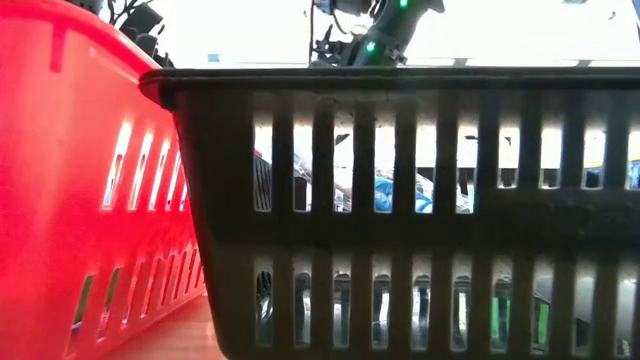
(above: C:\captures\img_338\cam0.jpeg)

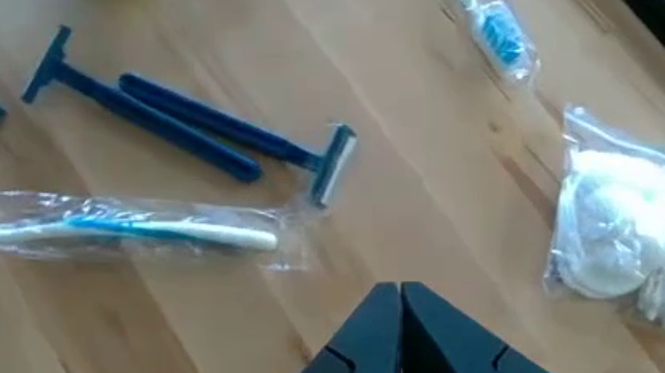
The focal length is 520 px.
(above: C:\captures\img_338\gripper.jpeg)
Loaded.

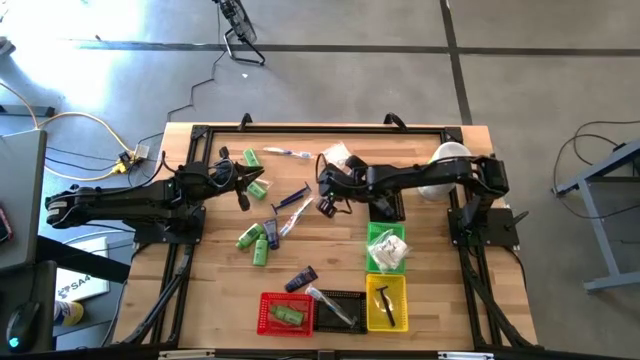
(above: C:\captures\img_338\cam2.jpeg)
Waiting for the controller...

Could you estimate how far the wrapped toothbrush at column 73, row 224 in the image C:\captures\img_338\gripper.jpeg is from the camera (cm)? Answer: 22.7cm
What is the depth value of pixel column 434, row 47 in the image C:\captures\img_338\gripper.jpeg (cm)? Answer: 28.8cm
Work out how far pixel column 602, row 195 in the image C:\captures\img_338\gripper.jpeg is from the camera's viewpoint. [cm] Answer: 24.4cm
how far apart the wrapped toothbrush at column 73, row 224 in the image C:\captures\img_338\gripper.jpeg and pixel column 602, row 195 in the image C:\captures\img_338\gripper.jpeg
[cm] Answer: 24.2cm
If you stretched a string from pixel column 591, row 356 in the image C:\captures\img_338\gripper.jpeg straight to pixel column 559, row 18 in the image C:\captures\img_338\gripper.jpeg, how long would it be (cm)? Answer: 19.3cm
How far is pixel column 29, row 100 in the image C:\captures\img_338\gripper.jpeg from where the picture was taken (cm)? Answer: 24.8cm
